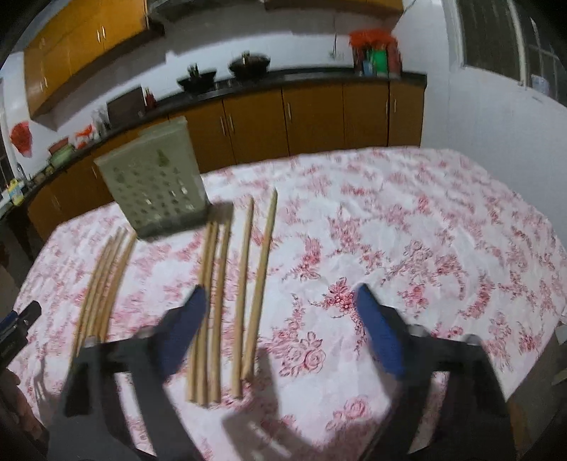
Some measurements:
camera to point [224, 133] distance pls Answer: 1.312 metres.
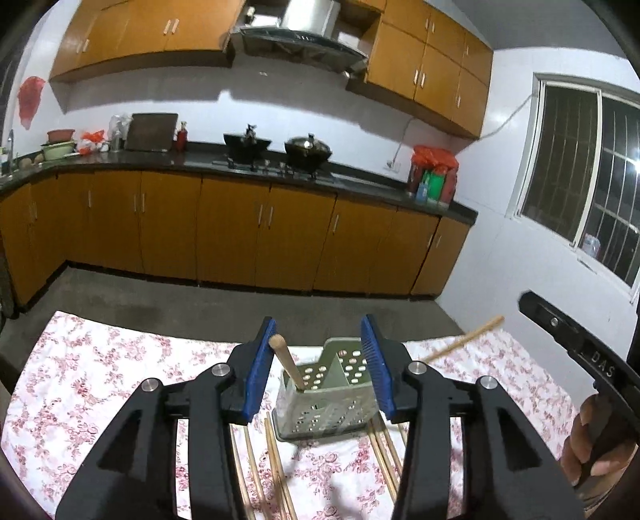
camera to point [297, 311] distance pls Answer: 1.537 metres.
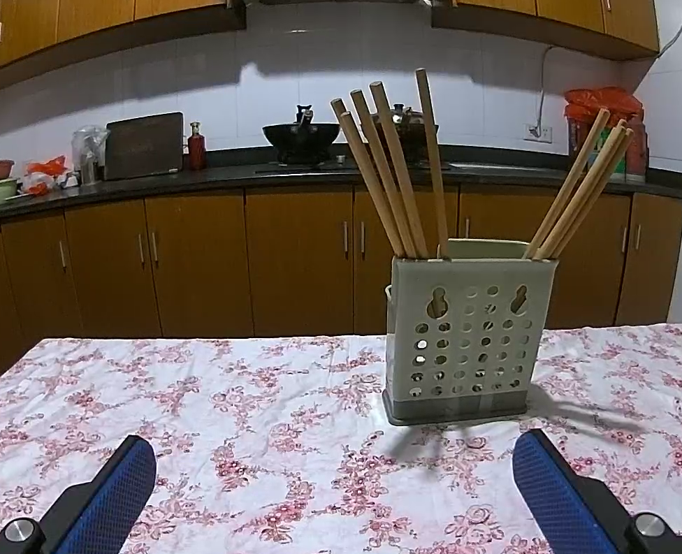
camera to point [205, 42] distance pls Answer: 1.828 metres.
